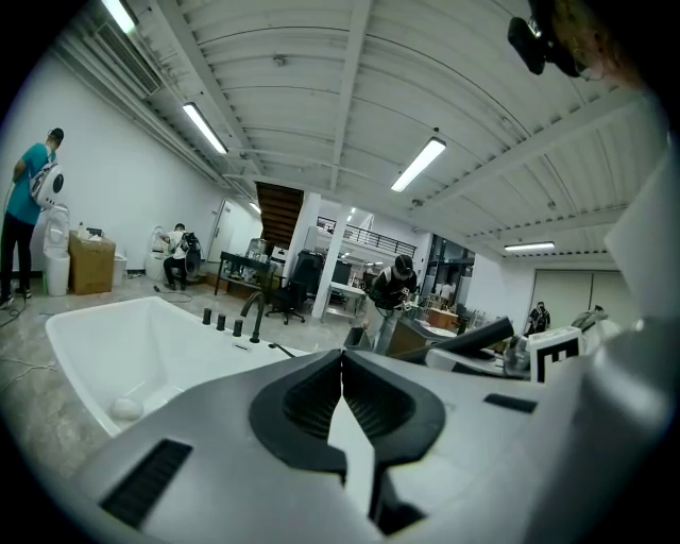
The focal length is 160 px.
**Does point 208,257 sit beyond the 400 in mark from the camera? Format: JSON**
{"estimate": false}

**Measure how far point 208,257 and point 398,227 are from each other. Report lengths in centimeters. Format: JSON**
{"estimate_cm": 675.1}

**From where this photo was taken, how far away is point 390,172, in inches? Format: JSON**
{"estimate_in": 97.5}

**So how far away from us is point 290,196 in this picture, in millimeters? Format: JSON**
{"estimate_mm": 3867}

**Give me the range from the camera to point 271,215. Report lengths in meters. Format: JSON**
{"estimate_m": 4.478}

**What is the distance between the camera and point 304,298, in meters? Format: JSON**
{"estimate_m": 2.758}

